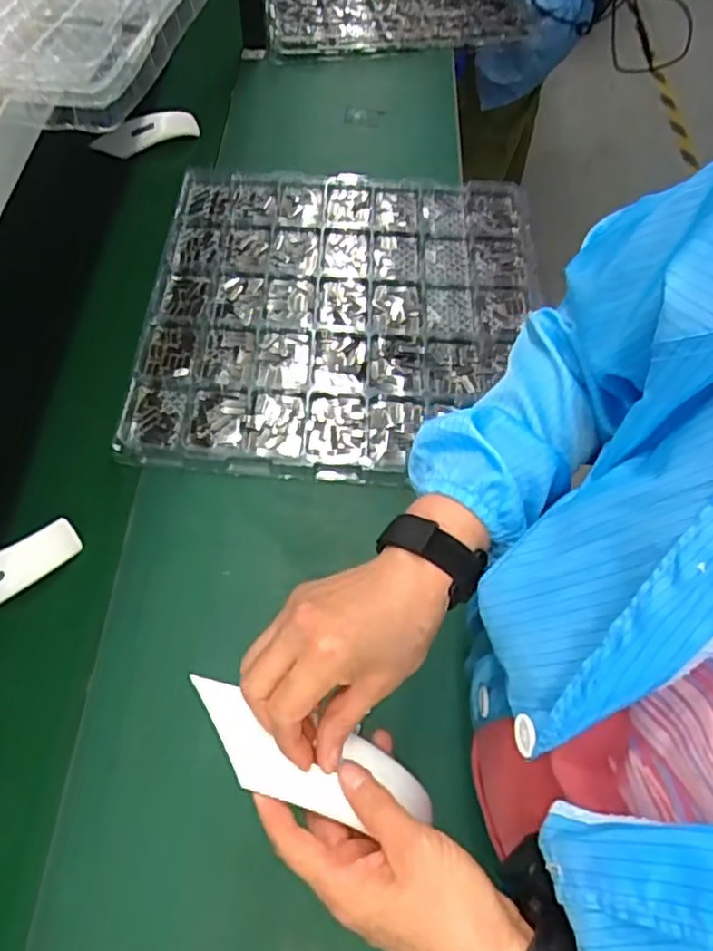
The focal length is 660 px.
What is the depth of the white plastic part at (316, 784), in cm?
38.6
